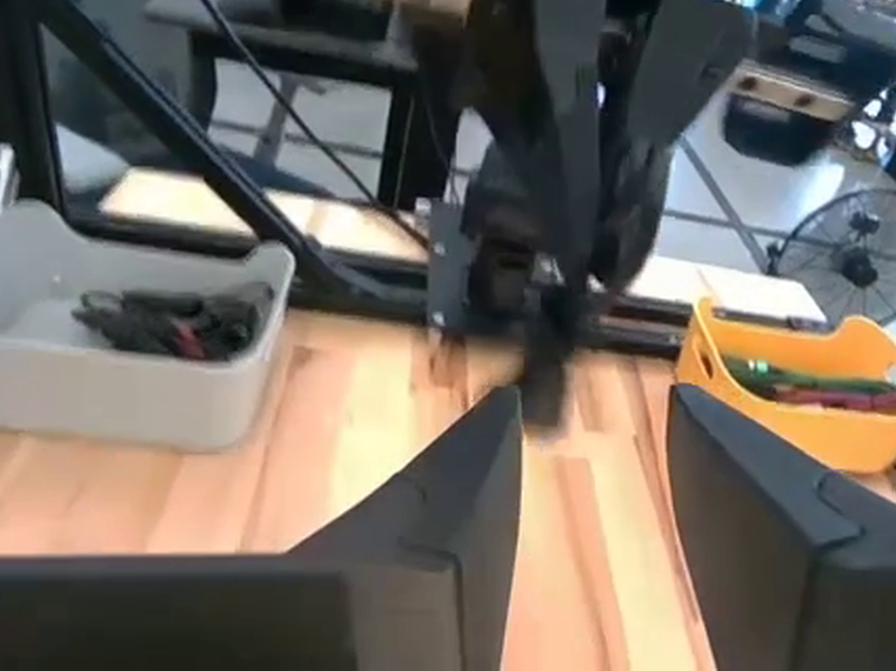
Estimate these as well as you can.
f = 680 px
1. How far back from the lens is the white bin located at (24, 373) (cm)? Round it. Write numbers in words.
Thirty-eight centimetres
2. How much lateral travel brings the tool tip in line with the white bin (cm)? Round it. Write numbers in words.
Left: thirty centimetres
